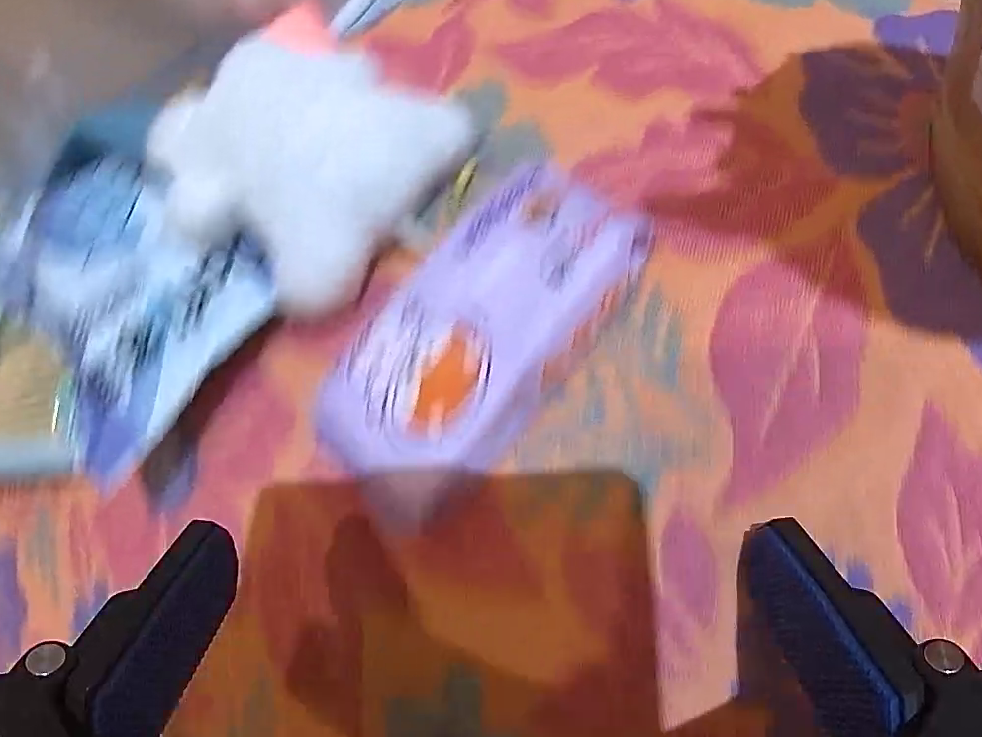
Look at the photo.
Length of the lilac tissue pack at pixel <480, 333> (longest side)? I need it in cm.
8.0 cm

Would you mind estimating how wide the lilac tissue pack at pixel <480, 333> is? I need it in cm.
4.0 cm

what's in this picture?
a blurry view of a white fluffy toy, a light purple pack and a blue and white packet on an orange and pink floral cloth, with two dark gripper fingers at the bottom.

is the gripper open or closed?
open

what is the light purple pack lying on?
a floral patterned cloth

